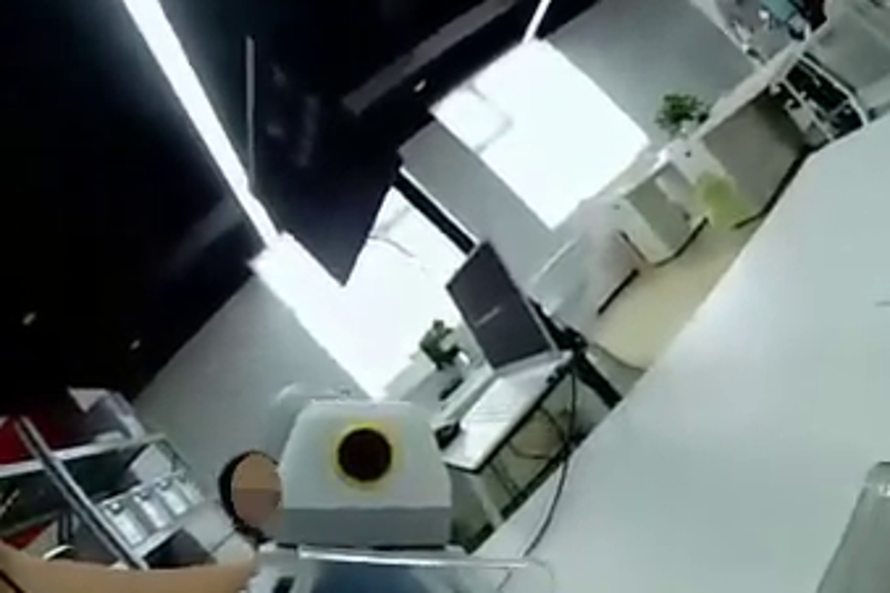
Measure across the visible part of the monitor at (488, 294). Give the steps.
Real span ≈ 22.5 cm
Edge pixels: (468, 258), (525, 361)
Apparent span = sqrt((525 - 468)^2 + (361 - 258)^2) = 118 px
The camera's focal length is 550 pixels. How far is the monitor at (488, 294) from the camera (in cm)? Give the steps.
Distance from the camera = focal length * real span / apparent span = 550 * 22.5 / 118 = 104.9 cm
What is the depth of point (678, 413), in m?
0.667
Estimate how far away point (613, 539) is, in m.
0.559
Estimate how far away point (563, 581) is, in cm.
56.7
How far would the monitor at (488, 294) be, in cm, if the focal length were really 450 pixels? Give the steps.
Distance from the camera = focal length * real span / apparent span = 450 * 22.5 / 118 = 85.8 cm
